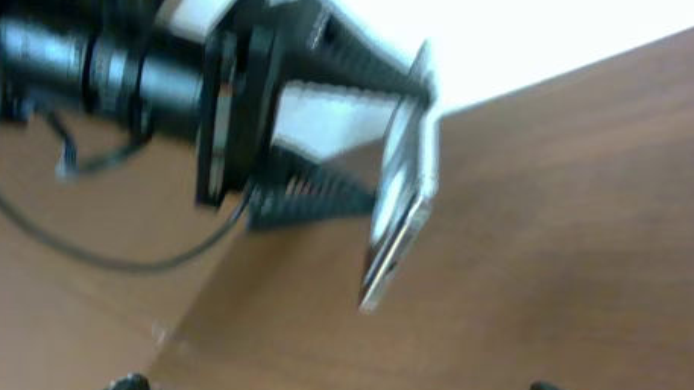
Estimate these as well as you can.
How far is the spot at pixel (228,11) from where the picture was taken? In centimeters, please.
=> 21.9
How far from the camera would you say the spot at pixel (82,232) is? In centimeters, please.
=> 88.8
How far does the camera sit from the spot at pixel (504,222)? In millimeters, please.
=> 469
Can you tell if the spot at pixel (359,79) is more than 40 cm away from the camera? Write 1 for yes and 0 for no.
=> 0
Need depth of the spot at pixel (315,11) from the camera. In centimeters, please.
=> 23.3
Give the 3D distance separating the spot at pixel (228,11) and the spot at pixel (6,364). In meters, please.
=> 0.846
